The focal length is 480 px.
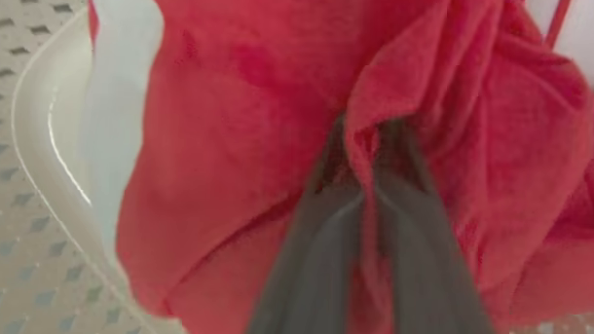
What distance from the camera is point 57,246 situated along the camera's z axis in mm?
213

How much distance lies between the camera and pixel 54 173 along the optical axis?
0.220 metres

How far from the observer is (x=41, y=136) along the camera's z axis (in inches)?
8.60

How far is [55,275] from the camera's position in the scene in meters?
0.208

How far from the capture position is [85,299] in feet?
0.700

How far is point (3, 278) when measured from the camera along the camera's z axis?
0.190 meters

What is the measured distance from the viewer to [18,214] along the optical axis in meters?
0.203

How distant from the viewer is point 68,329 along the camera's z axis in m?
0.202
